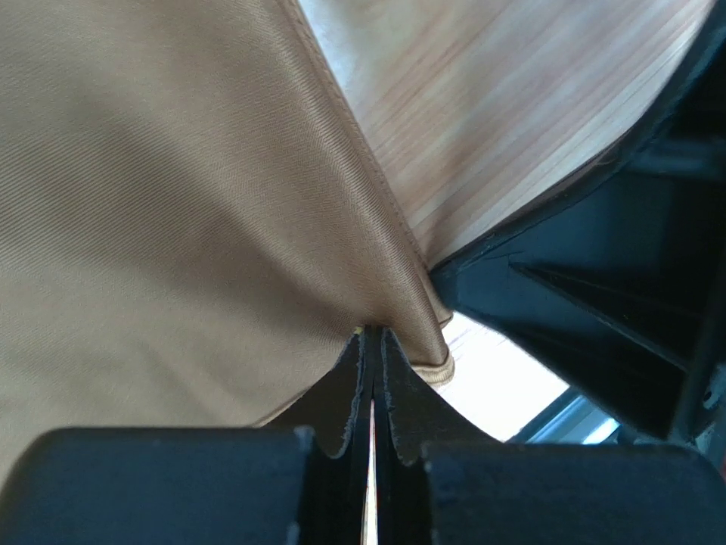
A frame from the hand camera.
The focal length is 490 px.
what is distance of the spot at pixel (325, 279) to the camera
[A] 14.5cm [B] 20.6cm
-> [A] 14.5cm
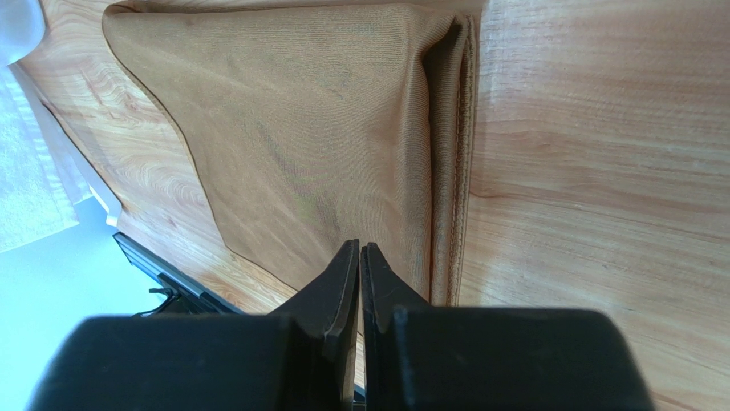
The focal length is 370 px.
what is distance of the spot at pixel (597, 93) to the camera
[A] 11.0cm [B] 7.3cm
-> [A] 11.0cm
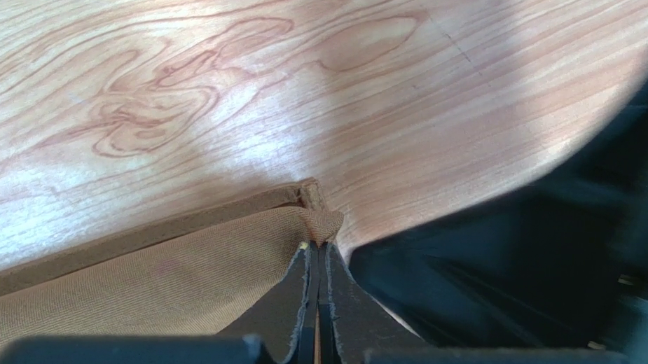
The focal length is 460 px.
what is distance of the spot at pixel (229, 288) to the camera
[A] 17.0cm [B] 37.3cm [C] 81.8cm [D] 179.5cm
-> [A] 17.0cm
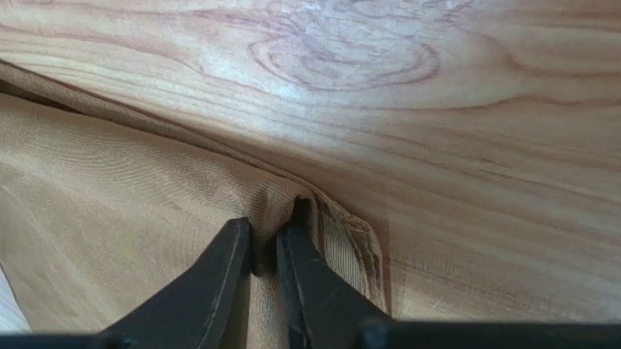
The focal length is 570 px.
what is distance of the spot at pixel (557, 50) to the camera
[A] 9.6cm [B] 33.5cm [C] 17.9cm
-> [A] 9.6cm
